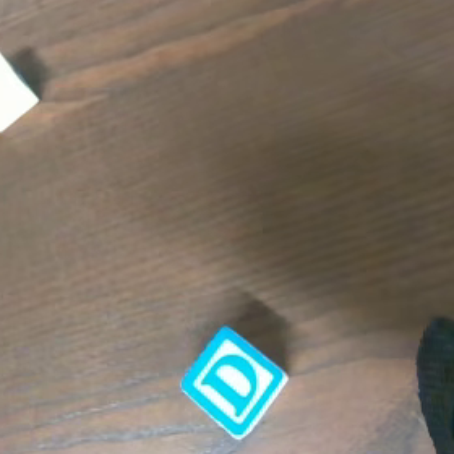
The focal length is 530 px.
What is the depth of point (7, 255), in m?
0.279
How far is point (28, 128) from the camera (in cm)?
30.7
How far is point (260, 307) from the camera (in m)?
0.235
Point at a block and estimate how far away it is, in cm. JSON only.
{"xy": [232, 383], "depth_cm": 19.9}
